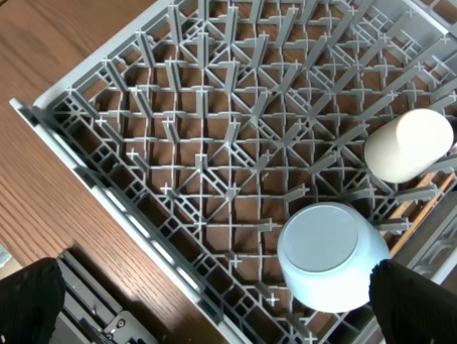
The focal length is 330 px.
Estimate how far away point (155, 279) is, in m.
0.42
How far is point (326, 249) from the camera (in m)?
0.33
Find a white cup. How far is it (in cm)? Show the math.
Pixel: (330, 248)
Edge pixels: (306, 304), (352, 208)
Size in the image = sqrt((352 - 306)^2 + (304 - 208)^2) = 106 px
Real size: about 11.3 cm
Distance from the camera = focal length * real size / size in the image = 330 * 11.3 / 106 = 35.2 cm
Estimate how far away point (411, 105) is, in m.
0.47
